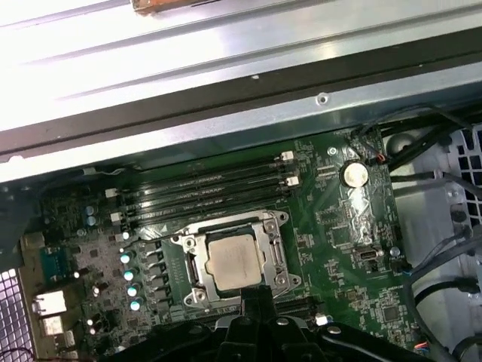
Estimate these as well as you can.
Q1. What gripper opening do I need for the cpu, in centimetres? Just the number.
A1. 4.5

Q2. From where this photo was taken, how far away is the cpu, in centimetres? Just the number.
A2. 24.9

